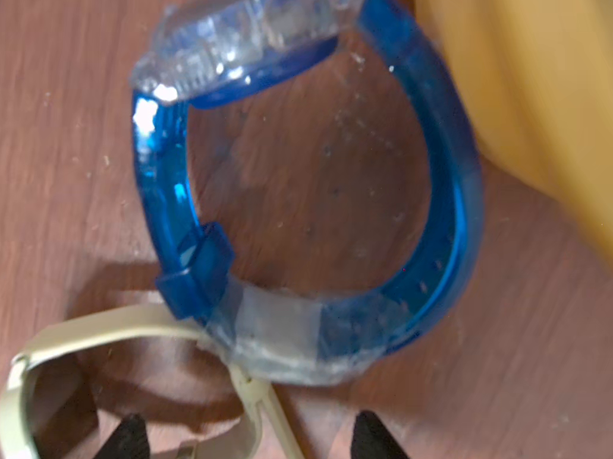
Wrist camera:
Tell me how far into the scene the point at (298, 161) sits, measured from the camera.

98 mm.

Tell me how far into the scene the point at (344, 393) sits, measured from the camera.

114 mm.

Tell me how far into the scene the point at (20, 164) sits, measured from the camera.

97 mm.

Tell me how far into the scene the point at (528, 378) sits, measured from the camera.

113 mm.

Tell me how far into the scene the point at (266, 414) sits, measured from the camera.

113 mm.

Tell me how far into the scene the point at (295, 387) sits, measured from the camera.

113 mm.

